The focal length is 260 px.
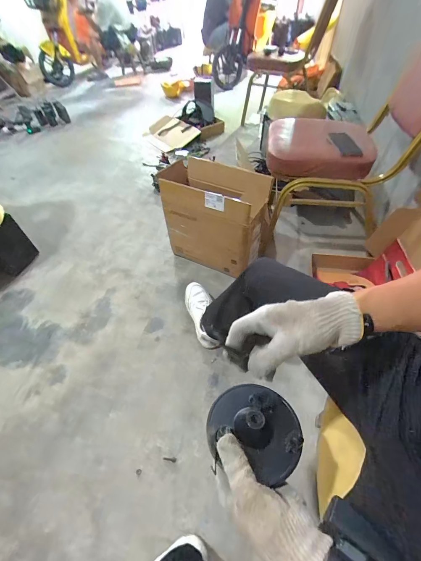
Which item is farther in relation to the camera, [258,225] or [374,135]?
[374,135]

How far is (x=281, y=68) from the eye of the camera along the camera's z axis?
6.729ft

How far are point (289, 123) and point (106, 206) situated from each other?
108.4cm

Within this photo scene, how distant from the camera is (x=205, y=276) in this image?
4.028ft

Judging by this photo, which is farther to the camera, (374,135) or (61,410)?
(374,135)

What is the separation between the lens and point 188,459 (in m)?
0.736

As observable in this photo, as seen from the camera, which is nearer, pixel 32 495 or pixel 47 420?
pixel 32 495

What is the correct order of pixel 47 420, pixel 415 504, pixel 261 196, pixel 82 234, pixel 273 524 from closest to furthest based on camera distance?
pixel 273 524 → pixel 415 504 → pixel 47 420 → pixel 261 196 → pixel 82 234

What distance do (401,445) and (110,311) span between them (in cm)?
99.9

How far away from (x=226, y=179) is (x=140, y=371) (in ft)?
2.663

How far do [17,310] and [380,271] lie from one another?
1.539 m

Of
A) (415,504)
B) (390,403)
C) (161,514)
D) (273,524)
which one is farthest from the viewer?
(161,514)

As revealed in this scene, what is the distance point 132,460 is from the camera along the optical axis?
0.732m

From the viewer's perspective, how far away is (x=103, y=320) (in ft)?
3.442

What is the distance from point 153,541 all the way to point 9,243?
1.186 meters

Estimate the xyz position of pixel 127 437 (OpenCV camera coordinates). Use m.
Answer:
(-0.246, 0.469, 0.769)

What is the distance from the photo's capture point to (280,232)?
1.416 meters

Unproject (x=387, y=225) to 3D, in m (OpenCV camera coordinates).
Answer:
(0.682, -0.213, 0.995)

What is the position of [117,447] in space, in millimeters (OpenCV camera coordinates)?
(-270, 485, 748)

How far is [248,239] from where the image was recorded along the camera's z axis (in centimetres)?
105.2

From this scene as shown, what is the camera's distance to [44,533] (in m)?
0.625

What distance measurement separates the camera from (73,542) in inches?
24.52

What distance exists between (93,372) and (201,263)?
64.6 cm
